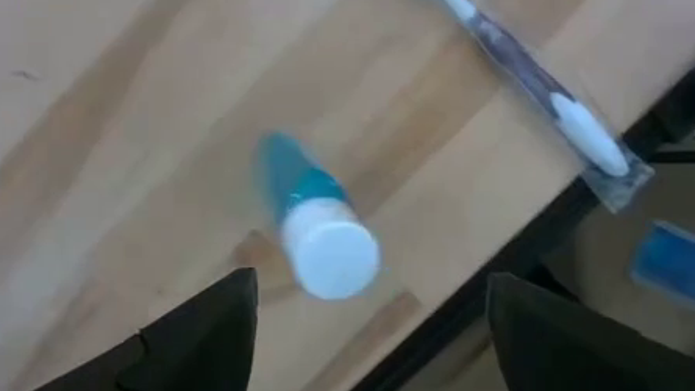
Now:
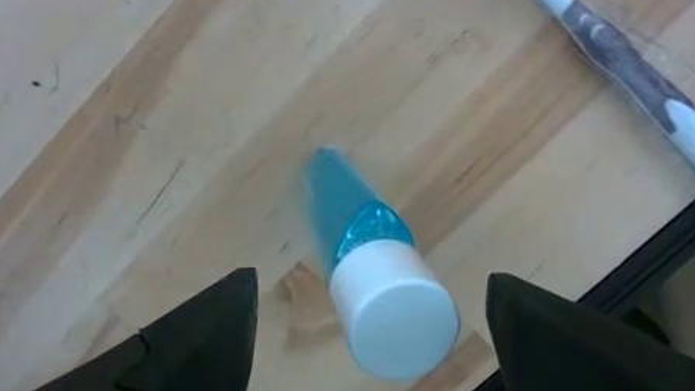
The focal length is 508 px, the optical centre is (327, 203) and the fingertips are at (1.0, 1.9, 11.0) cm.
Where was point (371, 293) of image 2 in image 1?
[308, 233]
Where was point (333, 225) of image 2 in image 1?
[283, 192]
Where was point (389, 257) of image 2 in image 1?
[325, 208]
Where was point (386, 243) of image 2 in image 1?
[325, 199]
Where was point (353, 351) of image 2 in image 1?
[300, 283]
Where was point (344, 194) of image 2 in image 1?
[294, 168]
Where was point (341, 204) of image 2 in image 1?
[291, 176]
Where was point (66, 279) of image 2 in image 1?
[48, 247]
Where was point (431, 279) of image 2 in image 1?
[356, 221]
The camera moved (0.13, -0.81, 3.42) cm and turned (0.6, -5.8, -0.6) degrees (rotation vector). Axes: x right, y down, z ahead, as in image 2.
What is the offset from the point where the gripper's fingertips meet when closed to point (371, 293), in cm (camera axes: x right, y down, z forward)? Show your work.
Same point in image 1: (308, 233)
Lens distortion: small
With the camera's turn undone = (308, 233) rotated by (-0.6, 5.8, 0.6) degrees = (359, 238)
Disparity in y = 238 - 293 = -55 px
Pixels from centre = 238 - 203 = 35 px
Depth = (focal length × move down - pixels from centre × move ahead) / disparity = (508 × (-0.81) - 35 × 3.42) / (-55) = (-411.48 - 119.7) / (-55) = -531.18 / (-55) = 9.7 cm
Right of the camera = (x - centre x) × depth / focal length = (371 - 327) × 9.7 / 508 = 0.8 cm
Down from the camera = (y - centre y) × depth / focal length = (293 - 203) × 9.7 / 508 = 1.7 cm
Offset = (right, down, depth) - fingertips = (0.8, 1.7, 9.7) - (1.0, 1.9, 11.0) = (-0.2, -0.2, -1.3) cm
Between the fingers? yes
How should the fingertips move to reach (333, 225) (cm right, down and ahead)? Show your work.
Same point in image 1: (283, 192)
Lens distortion: small
With the camera's turn undone = (283, 192) rotated by (-0.6, 5.8, 0.6) degrees = (335, 197)
Disparity in y = 197 - 225 = -28 px
Pixels from centre = 197 - 203 = -6 px
Depth = (focal length × move down - pixels from centre × move ahead) / disparity = (508 × (-0.81) - (-6) × 3.42) / (-28) = (-411.48 - (-20.52)) / (-28) = -390.96 / (-28) = 14.0 cm
Right of the camera = (x - centre x) × depth / focal length = (333 - 327) × 14.0 / 508 = 0.2 cm
Down from the camera = (y - centre y) × depth / focal length = (225 - 203) × 14.0 / 508 = 0.6 cm
Offset = (right, down, depth) - fingertips = (0.2, 0.6, 14.0) - (1.0, 1.9, 11.0) = (-0.8, -1.3, 3.0) cm
Between the fingers? no
